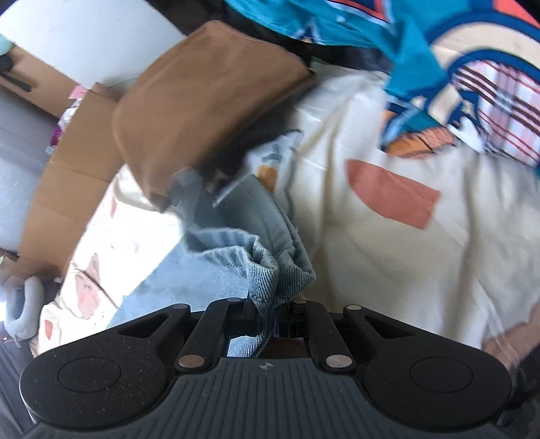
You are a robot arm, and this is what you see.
**Of the surface at <436, 97> and the brown garment near <203, 101>, which is a longer way from the camera?**
The brown garment near <203, 101>.

**Pick the farther one: the surface at <405, 408> or the surface at <94, 272>.**
The surface at <94, 272>.

**What's the distance between the brown garment near <203, 101> and the surface at <436, 97>?**
Approximately 10.7 in.

**which one closer to camera, the surface at <194, 346> or the surface at <165, 209>?**
The surface at <194, 346>.

**Length of the straight line joining the surface at <312, 382> and the surface at <165, 209>?**
Approximately 12.4 in.

**How far is the surface at <464, 142> from where the picture was taken?**
Approximately 6.3 in.

**What's the camera depth reading for the surface at <312, 382>?**
Approximately 1.9 in.

